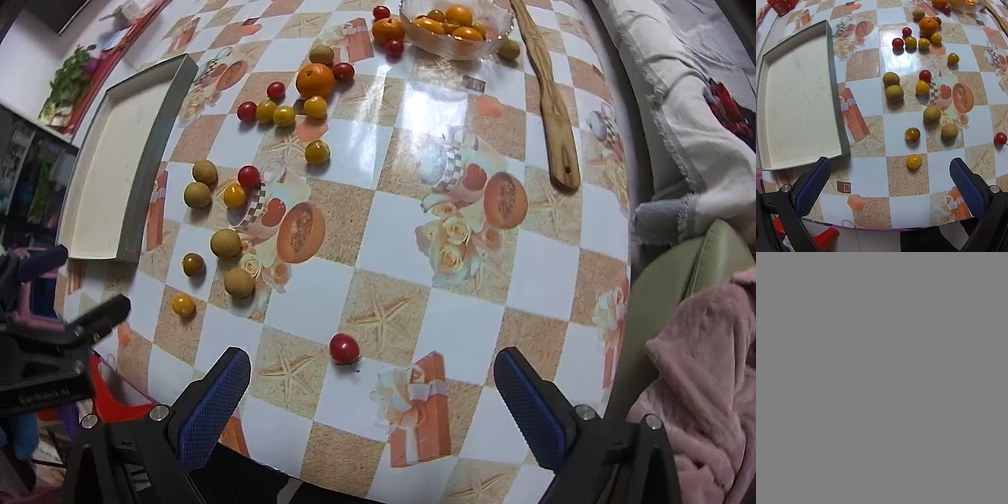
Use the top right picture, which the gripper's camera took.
Do you think the yellow tomato at column 913, row 161 or the flat tray at column 796, row 107 is closer to the camera? -> the yellow tomato
Tell me if the yellow tomato at column 913, row 161 would slide into a 5cm opening without touching the sides. Return a boolean. -> true
Depth reading at the big orange at column 928, row 25, in centimetres? -> 22.3cm
